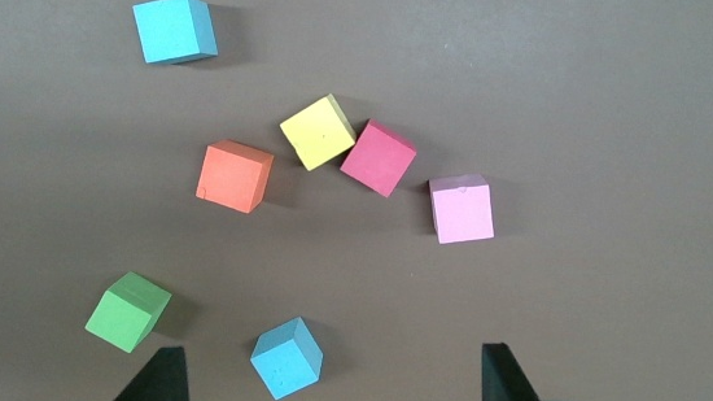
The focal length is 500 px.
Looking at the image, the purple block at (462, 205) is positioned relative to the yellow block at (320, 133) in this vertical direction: down.
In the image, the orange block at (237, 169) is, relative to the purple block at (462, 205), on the left.
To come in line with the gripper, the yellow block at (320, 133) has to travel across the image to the right.
